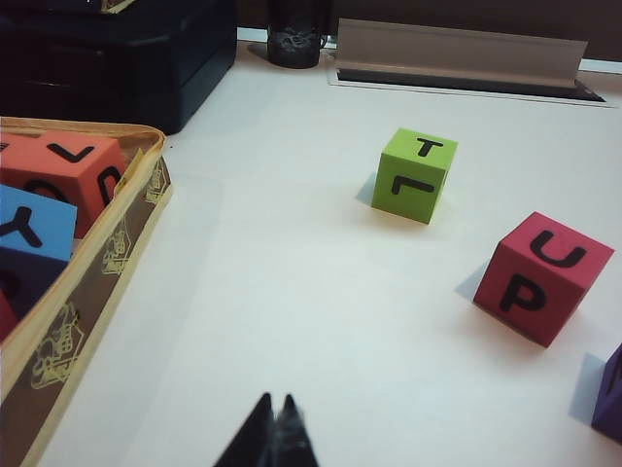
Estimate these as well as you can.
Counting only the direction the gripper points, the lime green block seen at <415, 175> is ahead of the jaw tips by 24.8 centimeters.
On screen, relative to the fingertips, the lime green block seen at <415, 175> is higher.
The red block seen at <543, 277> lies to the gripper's right.
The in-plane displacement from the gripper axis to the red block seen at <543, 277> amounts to 13.3 centimeters right and 6.1 centimeters down.
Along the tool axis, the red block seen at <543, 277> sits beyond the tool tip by 14.1 centimeters.
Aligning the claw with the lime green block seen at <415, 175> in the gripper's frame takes 7.9 centimeters right and 4.3 centimeters down.
